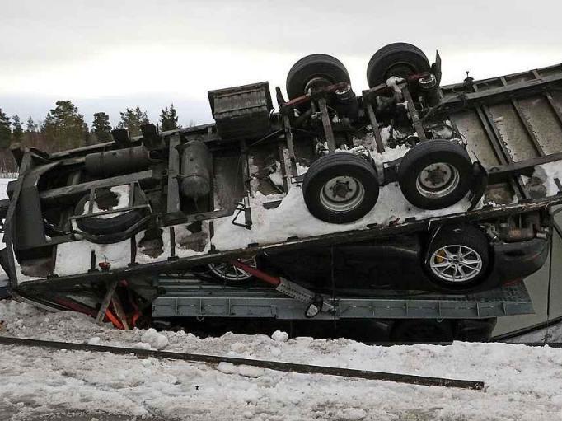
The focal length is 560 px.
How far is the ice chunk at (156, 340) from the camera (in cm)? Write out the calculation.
Endpoints: (141, 332), (169, 345)
True size ≈ 26.6 cm
Size in pixels = √((169 − 141)² + (345 − 332)²) = 31 px
Distance from the camera = focal length × true size ÷ size in pixels = 560 × 26.6 ÷ 31 = 480.5 cm
